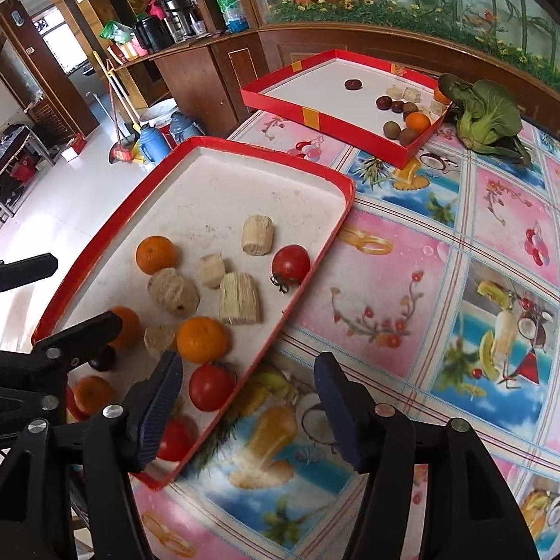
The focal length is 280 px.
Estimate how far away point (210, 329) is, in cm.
18.9
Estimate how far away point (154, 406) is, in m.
0.081
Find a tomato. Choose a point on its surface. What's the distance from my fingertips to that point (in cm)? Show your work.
Where the fingertips would meet: at (248, 361), depth ≈ 12.9 cm
Tomato: at (211, 387), depth ≈ 17.1 cm
Forward = object depth - fingertip depth = 17.1 - 12.9 = 4.2 cm
Right of the fingertips ≈ -2.4 cm
Down from the fingertips ≈ 3.1 cm
Straight-line distance = sqrt(forward^2 + right^2 + down^2) = sqrt(4.2^2 + (-2.4)^2 + 3.1^2) = 5.7 cm
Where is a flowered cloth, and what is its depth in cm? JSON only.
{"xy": [464, 264], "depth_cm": 18.5}
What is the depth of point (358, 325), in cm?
19.3
